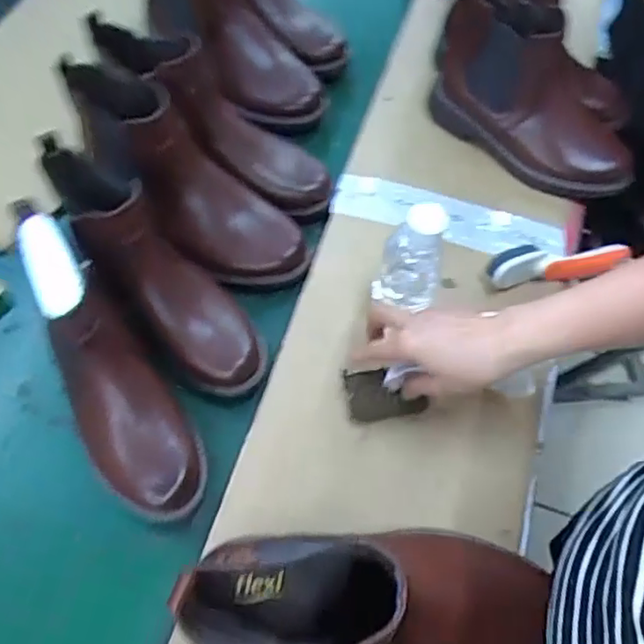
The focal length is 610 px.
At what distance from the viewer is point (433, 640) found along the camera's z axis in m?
0.405

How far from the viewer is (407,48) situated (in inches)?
37.49

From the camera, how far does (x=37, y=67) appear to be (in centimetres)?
53.5

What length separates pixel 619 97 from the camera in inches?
26.63

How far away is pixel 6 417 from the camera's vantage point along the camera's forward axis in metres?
0.563

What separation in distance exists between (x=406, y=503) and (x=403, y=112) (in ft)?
1.410

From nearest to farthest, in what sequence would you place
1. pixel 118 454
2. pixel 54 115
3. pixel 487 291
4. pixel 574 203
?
pixel 118 454
pixel 54 115
pixel 487 291
pixel 574 203

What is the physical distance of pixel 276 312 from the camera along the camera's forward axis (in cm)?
60.4

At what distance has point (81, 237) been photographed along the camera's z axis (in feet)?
1.674

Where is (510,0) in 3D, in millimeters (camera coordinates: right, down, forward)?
(188, -320, 608)

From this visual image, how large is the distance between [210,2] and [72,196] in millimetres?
291

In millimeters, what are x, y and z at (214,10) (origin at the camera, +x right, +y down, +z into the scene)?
(-118, -341, 667)

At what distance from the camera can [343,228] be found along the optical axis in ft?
2.152

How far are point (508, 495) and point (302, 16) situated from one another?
1.998 feet

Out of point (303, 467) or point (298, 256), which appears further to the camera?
point (298, 256)

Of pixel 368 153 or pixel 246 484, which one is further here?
pixel 368 153

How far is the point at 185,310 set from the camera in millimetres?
558

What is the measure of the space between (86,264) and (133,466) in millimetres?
167

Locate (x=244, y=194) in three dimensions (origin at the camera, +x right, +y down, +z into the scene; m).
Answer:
(-0.080, -0.131, 0.631)

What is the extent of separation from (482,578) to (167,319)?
0.333 meters

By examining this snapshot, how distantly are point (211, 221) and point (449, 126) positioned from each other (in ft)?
0.966

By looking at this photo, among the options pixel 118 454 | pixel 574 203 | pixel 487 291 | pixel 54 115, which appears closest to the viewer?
pixel 118 454

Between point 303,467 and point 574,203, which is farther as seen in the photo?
point 574,203
